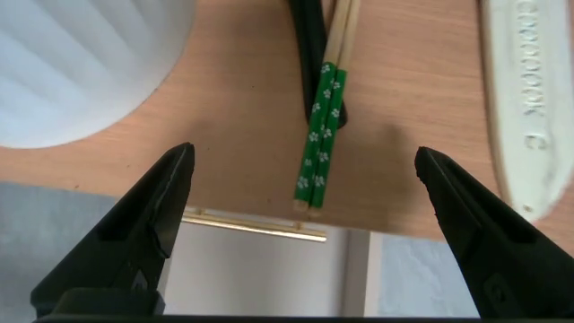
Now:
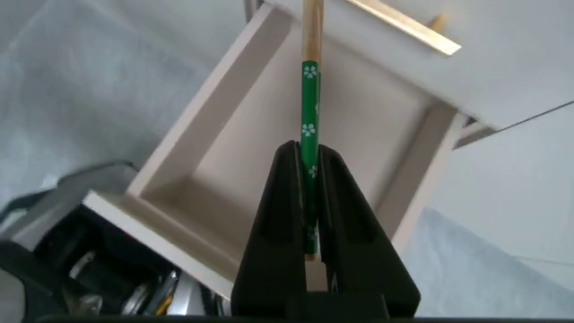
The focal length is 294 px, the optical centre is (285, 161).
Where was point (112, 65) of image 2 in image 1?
[45, 231]
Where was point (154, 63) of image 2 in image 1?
[87, 211]
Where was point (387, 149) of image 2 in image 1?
[332, 244]
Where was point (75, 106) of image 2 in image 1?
[22, 291]
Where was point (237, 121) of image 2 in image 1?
[178, 286]
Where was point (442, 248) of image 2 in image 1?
[432, 268]
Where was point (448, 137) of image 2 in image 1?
[375, 248]
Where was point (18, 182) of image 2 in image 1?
out of view
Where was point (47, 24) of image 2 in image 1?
out of view
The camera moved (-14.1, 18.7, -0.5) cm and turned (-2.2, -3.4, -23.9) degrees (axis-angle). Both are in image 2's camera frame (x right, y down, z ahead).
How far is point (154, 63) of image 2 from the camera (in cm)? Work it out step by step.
Match in image 1: (87, 211)
Lens distortion: small
Without the rotation = (87, 211) rotated by (2.2, 3.4, 23.9) degrees = (110, 121)
Disparity in y = 121 - 63 = 58 px
Pixels from centre = 121 - 161 = -40 px
Depth = (focal length · move down - pixels from centre · move ahead) / disparity = (294 · 18.7 - (-40) · (-0.5)) / 58 = (5497.8 - 20) / 58 = 5477.8 / 58 = 94.4 cm
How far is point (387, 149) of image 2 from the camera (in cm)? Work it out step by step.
Match in image 1: (332, 244)
Lens distortion: small
Without the rotation = (332, 244) rotated by (2.2, 3.4, 23.9) degrees = (314, 248)
Disparity in y = 248 - 149 = 99 px
Pixels from centre = 248 - 161 = 87 px
Depth = (focal length · move down - pixels from centre · move ahead) / disparity = (294 · 18.7 - 87 · (-0.5)) / 99 = (5497.8 - (-43.5)) / 99 = 5541.3 / 99 = 56.0 cm
